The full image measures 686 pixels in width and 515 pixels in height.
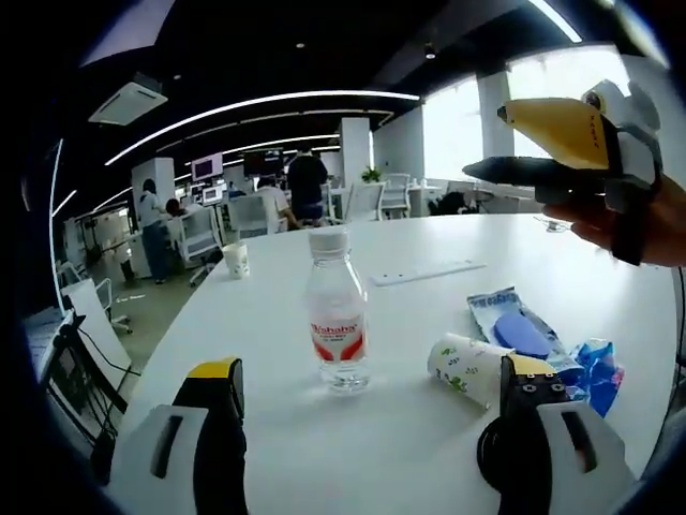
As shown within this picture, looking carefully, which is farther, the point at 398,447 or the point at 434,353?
the point at 434,353

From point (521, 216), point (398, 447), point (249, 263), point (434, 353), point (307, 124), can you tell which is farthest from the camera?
point (307, 124)

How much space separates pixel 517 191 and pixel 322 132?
4.63m

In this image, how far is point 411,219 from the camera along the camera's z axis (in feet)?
3.44

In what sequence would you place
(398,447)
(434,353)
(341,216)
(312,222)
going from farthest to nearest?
(341,216) > (312,222) > (434,353) > (398,447)

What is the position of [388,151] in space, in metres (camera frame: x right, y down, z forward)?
(0.643, -2.876, 5.301)

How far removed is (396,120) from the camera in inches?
185.89

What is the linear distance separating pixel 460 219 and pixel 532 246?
1.405 ft

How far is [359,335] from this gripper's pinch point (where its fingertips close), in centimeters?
6.3

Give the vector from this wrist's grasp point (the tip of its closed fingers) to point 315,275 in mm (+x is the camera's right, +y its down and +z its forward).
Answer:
(-35, -42, 53)

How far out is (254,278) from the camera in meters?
0.52

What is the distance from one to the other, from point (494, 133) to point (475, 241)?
105.16 inches

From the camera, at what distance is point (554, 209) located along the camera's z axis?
140 mm

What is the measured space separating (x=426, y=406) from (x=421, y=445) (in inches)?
1.94

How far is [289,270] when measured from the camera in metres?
0.56

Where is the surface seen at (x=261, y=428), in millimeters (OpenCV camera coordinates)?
(-108, 172, 173)

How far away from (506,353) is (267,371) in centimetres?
27.8

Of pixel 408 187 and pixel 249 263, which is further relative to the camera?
pixel 408 187

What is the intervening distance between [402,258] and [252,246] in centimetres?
57.7

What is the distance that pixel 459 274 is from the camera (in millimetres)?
484

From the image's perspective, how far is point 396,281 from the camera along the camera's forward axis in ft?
1.55

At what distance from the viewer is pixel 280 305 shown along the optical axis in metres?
0.41

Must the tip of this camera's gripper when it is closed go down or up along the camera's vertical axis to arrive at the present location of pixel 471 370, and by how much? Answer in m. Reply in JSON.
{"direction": "down", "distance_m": 0.049}

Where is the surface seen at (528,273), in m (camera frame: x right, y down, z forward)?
(0.414, 0.022, 0.458)

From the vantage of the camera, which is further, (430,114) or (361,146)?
(361,146)

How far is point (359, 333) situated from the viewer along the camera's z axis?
186 mm

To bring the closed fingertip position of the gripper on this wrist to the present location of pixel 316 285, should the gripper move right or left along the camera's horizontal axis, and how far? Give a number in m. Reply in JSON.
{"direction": "left", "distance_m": 0.034}
